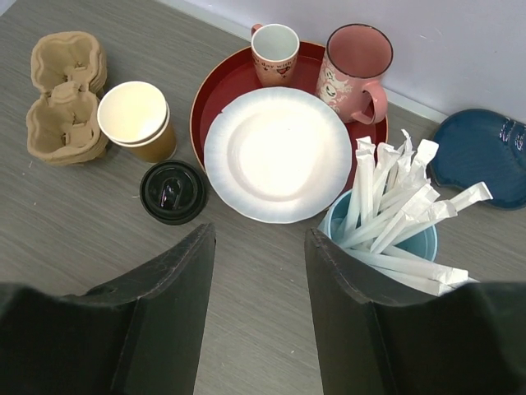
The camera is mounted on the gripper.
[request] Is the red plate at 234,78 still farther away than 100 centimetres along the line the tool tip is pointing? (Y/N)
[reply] N
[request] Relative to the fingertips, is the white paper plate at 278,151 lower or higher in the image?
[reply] higher
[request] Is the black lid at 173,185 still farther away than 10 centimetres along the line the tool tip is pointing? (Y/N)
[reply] Y
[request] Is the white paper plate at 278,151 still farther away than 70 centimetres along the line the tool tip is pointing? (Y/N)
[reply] N
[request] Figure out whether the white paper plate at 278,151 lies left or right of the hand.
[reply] right
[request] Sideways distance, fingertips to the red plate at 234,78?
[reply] 4.9 centimetres to the left
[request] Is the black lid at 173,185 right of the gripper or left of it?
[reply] left
